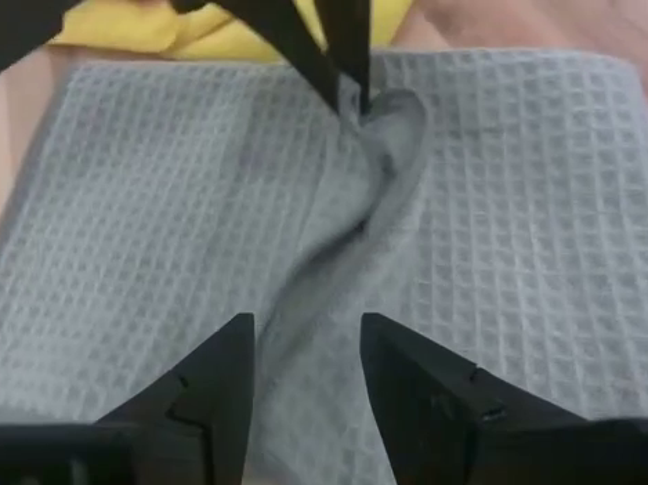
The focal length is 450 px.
1. Distance and direction, both horizontal and vertical, from the gripper's aim to the grey waffle towel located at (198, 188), in mm? Answer in JSON. Positive means right and down.
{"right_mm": -40, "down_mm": -12}
2. Tell me whether the jaws would still fall short of the grey waffle towel once pushed 51 mm along their axis. Answer in JSON.
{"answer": true}
